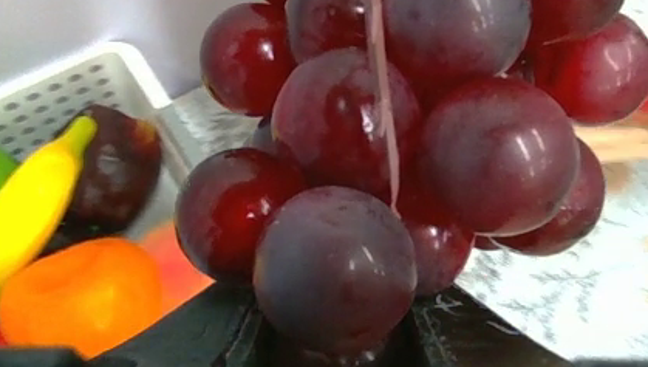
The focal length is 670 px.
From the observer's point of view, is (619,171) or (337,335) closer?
(337,335)

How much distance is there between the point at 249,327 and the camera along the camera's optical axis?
0.297 feet

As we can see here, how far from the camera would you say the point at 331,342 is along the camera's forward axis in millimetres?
84

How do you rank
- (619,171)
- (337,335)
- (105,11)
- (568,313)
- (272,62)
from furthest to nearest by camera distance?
(619,171), (568,313), (105,11), (272,62), (337,335)

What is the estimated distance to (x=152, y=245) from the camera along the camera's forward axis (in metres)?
0.404

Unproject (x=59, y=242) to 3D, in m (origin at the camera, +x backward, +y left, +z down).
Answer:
(-0.419, 0.163, 0.036)

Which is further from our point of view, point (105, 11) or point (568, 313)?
point (568, 313)

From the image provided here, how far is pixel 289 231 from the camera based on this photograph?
83 millimetres

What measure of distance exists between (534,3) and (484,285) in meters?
0.404

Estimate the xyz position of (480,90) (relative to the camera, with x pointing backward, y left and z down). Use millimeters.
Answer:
(-88, -21, -12)

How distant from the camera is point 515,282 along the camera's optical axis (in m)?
0.480

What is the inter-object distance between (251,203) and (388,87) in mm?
25

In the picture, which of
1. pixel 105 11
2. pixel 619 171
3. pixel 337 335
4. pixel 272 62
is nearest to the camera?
pixel 337 335

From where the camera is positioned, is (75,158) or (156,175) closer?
(75,158)

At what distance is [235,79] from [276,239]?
4.0cm

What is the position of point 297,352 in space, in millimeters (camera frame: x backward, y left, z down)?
(-80, 3, 20)

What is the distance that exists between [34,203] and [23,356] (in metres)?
0.366

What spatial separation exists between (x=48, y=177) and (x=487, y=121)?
0.340 m

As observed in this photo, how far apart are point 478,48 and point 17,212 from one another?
13.41 inches

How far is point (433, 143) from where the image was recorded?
0.294 feet

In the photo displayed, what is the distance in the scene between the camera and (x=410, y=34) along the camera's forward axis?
9.0cm

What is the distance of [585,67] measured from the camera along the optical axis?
0.103 m

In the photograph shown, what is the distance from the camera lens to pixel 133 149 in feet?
1.453
